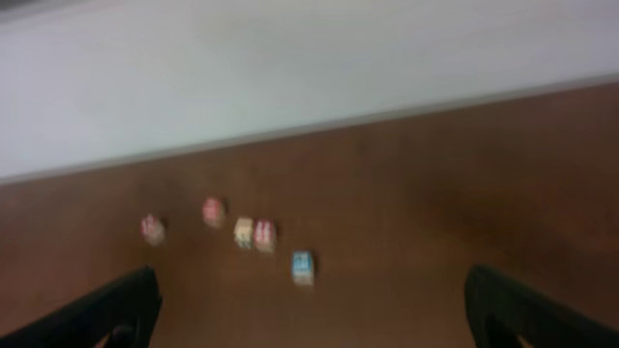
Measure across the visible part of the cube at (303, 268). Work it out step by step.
Physical size ≈ 5.6 cm
Endpoints: (303, 251), (303, 284)
Size in pixels = 284 − 251 = 33 px
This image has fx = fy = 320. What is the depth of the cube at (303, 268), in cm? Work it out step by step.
Distance = focal length × physical size ÷ size in pixels = 320 × 5.6 ÷ 33 = 54.3 cm
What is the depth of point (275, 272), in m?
0.535
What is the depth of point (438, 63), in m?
0.622
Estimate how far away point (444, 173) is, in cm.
57.2
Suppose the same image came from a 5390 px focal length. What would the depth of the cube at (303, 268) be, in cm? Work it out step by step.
Distance = focal length × physical size ÷ size in pixels = 5390 × 5.6 ÷ 33 = 914.7 cm
